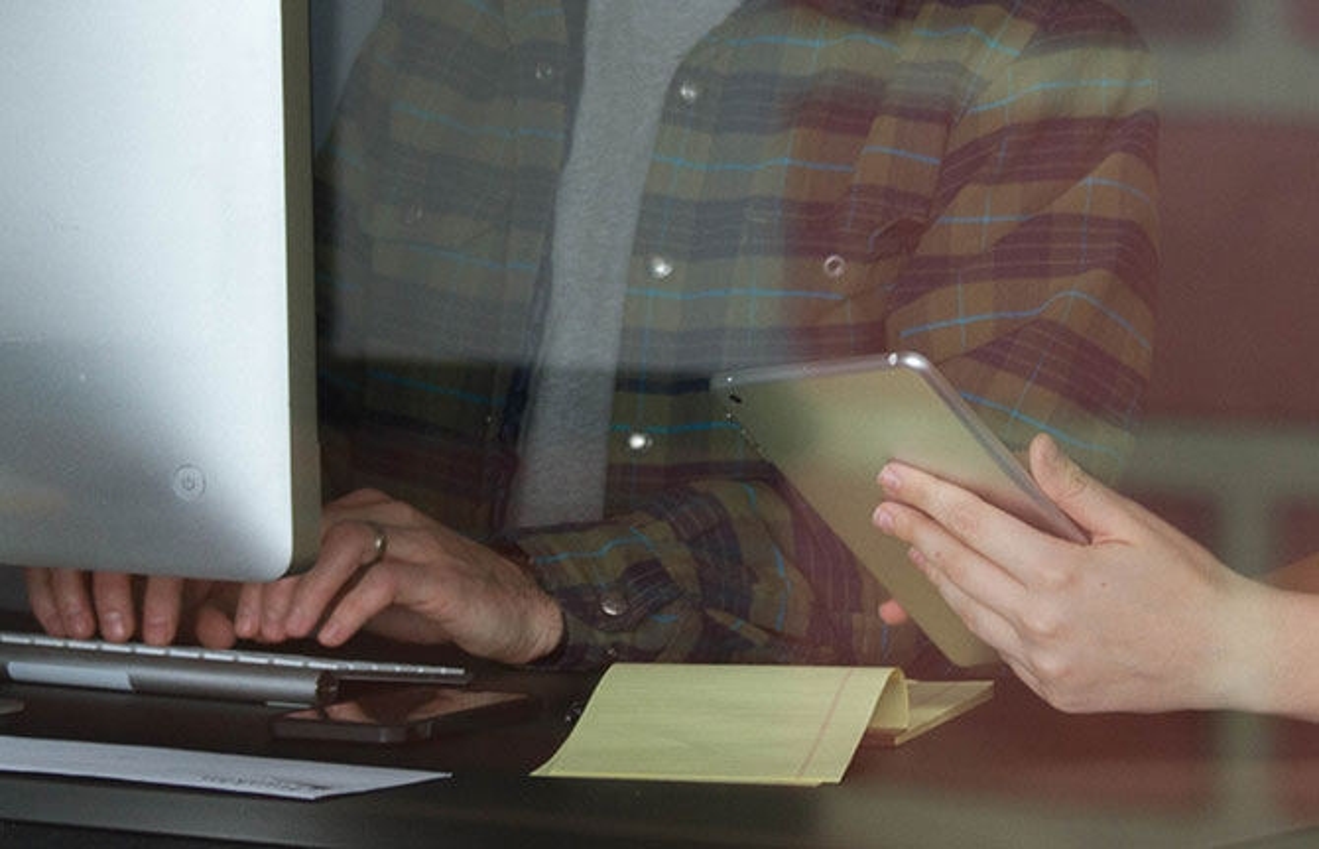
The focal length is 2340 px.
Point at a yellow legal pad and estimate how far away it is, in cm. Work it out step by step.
Location: (747, 719)
Endpoints: (538, 771), (991, 692)
Size in the image = sqrt((991 - 538)**2 + (771 - 692)**2) = 460 px
Actual size ~ 19.0 cm
Depth = focal length * actual size / size in the image = 2340 * 19.0 / 460 = 96.7 cm
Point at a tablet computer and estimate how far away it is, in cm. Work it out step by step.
Location: (877, 432)
Endpoints: (747, 369), (1085, 538)
Size in the image = sqrt((1085 - 747)**2 + (538 - 369)**2) = 378 px
Actual size ~ 17.3 cm
Depth = focal length * actual size / size in the image = 2340 * 17.3 / 378 = 107.1 cm
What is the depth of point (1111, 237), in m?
1.50
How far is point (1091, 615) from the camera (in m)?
1.10
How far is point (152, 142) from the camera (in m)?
0.97
